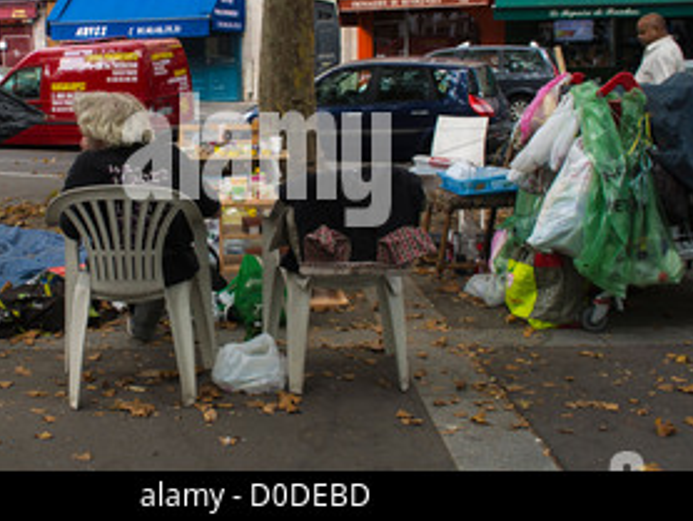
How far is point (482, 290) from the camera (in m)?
6.070
